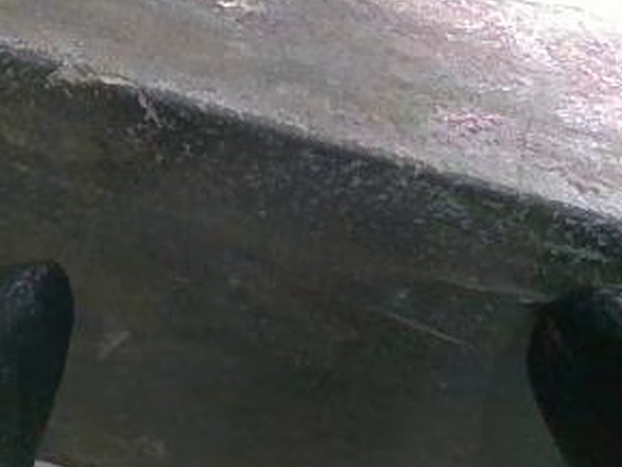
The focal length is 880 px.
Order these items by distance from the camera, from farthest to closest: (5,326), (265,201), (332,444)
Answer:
(332,444), (265,201), (5,326)

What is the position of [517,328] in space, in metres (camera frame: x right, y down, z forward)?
(0.026, 0.012, 0.112)

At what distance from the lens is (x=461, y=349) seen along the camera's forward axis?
11.5 centimetres

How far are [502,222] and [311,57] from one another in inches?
1.31

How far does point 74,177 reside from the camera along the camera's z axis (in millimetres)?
109

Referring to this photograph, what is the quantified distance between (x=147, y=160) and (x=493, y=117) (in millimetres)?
44

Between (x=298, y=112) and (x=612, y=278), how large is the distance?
42 mm

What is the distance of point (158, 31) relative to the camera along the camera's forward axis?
0.365 feet

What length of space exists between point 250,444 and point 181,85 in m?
0.060

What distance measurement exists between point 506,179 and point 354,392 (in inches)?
1.55

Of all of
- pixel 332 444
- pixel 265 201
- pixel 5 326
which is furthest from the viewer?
pixel 332 444

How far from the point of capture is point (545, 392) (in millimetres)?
109

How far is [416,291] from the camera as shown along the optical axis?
11.1cm

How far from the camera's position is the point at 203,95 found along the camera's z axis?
0.101 meters

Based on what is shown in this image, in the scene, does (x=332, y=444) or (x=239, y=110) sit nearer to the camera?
(x=239, y=110)

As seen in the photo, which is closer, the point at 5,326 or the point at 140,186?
the point at 5,326

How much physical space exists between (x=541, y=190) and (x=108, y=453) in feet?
0.268

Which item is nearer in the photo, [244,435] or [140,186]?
[140,186]

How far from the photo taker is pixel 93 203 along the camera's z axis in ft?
0.363

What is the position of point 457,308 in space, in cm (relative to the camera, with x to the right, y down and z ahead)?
(1.8, 0.9, 11.1)

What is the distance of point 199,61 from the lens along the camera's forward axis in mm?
107

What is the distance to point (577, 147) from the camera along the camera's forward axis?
0.365 ft

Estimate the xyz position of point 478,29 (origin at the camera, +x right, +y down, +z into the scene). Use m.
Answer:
(0.026, -0.032, 0.139)
